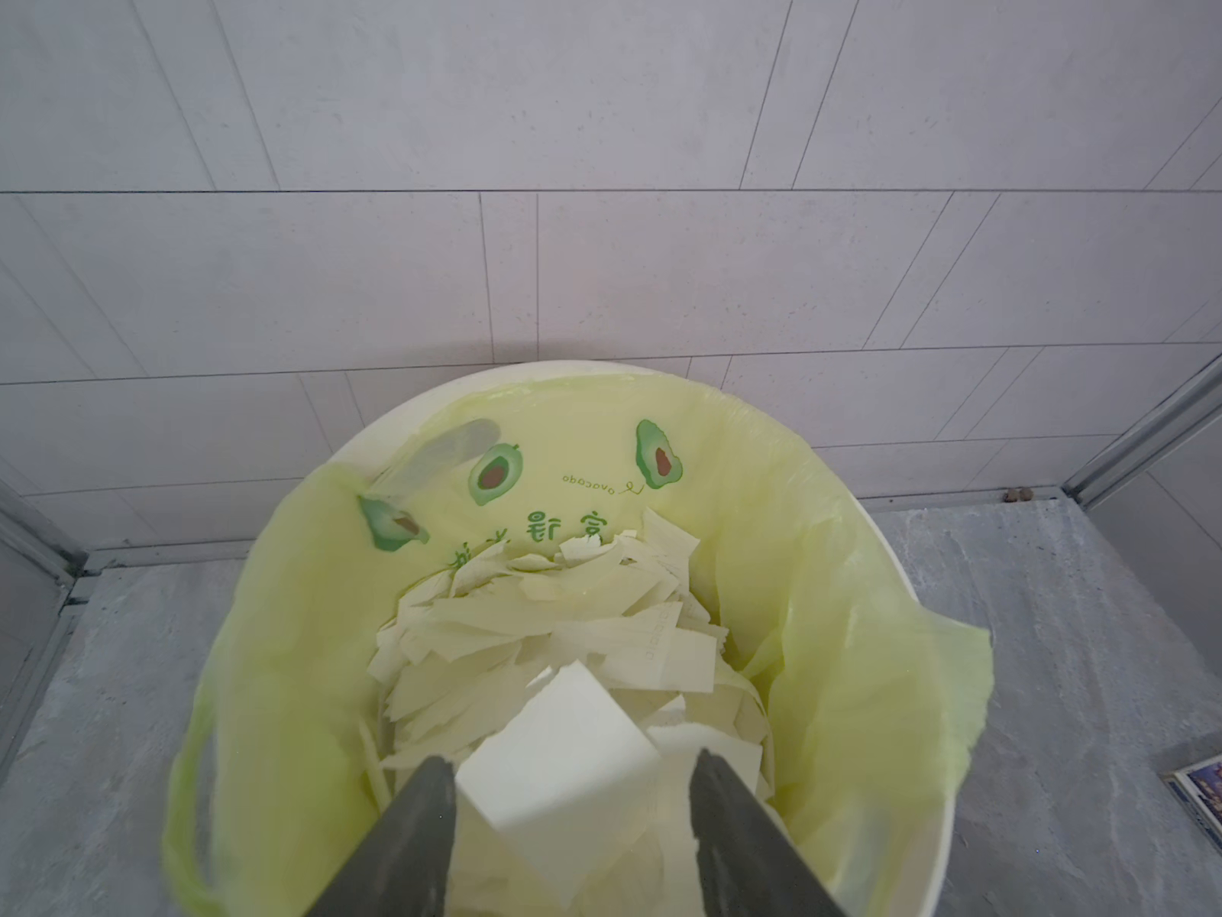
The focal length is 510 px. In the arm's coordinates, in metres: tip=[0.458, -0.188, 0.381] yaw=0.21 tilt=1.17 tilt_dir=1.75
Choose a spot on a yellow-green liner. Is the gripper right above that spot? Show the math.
Yellow-green liner: at (816, 556)
Spot straight below the gripper: (542, 897)
Error right in the picture ≈ 0.112 m
Error up in the picture ≈ 0.100 m
Picture right, in the arm's axes = (cos(yaw), sin(yaw)) = (cos(0.21), sin(0.21)) = (0.978, 0.208)
Picture up, in the arm's axes = (-sin(yaw), cos(yaw)) = (-0.208, 0.978)
Move = error right × picture right + error up × picture up = 0.112 × (0.978, 0.208) + 0.100 × (-0.208, 0.978) = (0.089, 0.121) m
Target = tip + move = (0.458, -0.188) + (0.089, 0.121) = (0.547, -0.067) m
Length of the move = √(0.089² + 0.121²) = 0.150 m
Lined up (within 0.02 m)? 0.150 ≥ 0.02, so no
